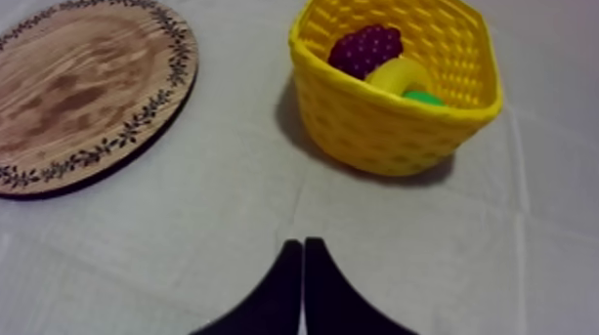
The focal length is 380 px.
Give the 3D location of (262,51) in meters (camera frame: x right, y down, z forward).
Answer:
(-0.042, -0.128, 0.405)

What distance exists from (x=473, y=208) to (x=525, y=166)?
109 millimetres

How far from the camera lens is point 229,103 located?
0.354 m

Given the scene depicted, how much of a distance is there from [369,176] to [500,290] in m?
0.156

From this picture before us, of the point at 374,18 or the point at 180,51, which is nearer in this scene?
the point at 180,51

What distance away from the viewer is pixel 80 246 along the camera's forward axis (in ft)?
0.819

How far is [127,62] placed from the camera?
0.362m

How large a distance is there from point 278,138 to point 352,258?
12.6 cm

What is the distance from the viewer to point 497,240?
311 millimetres

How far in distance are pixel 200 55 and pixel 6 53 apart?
25.3 centimetres

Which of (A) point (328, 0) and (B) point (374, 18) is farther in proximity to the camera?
(B) point (374, 18)

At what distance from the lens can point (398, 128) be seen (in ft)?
0.860

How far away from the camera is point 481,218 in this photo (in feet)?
1.058

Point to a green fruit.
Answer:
(424, 98)

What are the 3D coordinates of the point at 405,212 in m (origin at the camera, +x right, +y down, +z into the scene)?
(0.090, 0.038, 0.314)

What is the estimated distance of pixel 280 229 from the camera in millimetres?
288

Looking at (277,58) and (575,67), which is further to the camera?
(575,67)

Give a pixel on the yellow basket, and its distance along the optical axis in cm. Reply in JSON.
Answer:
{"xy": [369, 126], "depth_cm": 27.0}

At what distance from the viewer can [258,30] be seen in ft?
1.399
